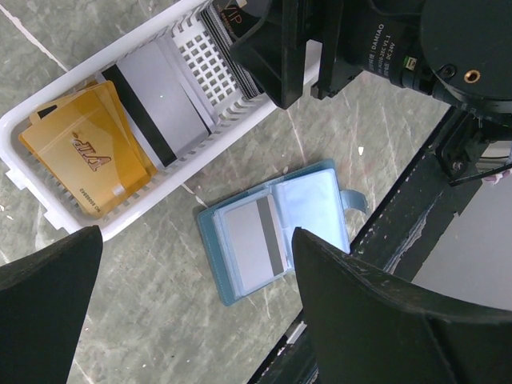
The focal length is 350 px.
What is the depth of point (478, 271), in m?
0.536
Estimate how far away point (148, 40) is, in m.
0.253
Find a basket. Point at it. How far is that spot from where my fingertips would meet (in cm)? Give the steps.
Where the fingertips would meet: at (195, 234), depth: about 14.9 cm
Basket: at (242, 112), depth: about 29.9 cm
Ahead = object depth - fingertip depth = 29.9 - 14.9 = 15.0 cm
Right of the fingertips: about 3.4 cm
Down from the fingertips: about -8.8 cm
Straight-line distance = sqrt(ahead^2 + right^2 + down^2) = sqrt(15.0^2 + 3.4^2 + (-8.8)^2) = 17.7 cm
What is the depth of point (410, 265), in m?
0.457
